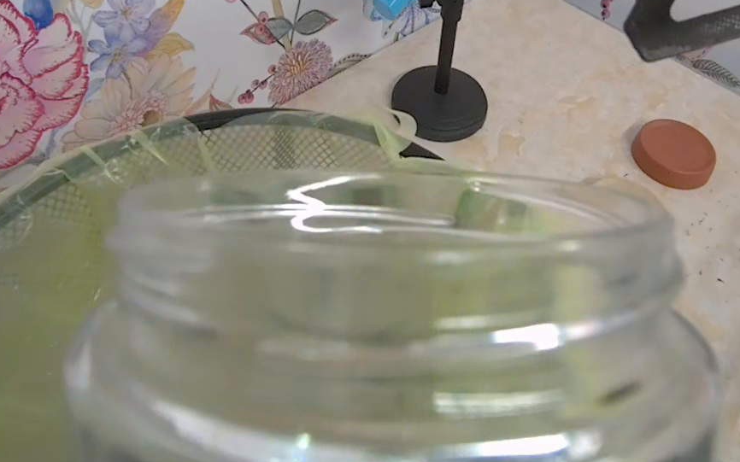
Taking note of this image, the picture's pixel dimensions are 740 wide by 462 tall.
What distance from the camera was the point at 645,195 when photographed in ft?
1.884

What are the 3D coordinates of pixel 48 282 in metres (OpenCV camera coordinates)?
(-0.127, 0.017, 0.239)

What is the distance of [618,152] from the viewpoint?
0.623m

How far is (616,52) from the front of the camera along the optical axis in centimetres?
72.9

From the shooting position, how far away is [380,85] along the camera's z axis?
2.210ft

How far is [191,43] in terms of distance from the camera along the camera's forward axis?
0.521 meters

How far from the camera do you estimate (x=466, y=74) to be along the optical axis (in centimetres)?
67.0

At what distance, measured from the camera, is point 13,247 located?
8.82 inches

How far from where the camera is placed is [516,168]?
1.984 feet

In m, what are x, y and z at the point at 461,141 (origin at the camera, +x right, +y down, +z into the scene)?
(0.101, -0.095, 0.624)

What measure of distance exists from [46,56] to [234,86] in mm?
183

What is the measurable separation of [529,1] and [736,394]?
1.793 feet

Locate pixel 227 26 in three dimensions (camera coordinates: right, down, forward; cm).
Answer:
(-13.6, -18.6, 53.8)

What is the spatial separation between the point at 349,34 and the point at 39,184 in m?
0.491

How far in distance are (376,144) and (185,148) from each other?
8.1 centimetres

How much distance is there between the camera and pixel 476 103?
0.639 metres
